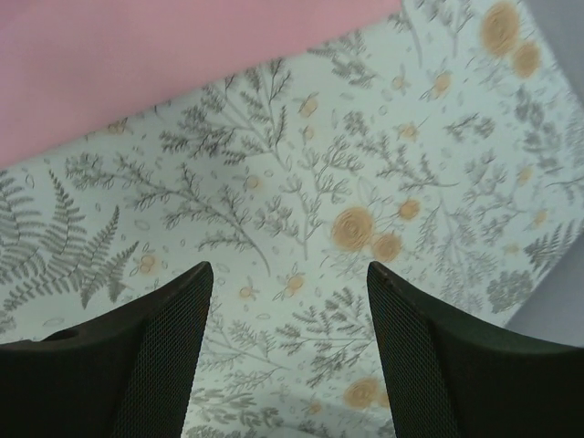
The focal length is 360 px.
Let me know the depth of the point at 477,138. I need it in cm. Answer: 31.6 cm
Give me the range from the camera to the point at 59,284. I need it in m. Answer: 0.240 m
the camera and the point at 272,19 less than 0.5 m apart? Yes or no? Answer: yes
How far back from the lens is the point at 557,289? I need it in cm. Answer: 42.1 cm
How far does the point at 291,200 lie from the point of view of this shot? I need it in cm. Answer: 27.6 cm
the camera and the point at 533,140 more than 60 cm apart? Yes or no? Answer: no
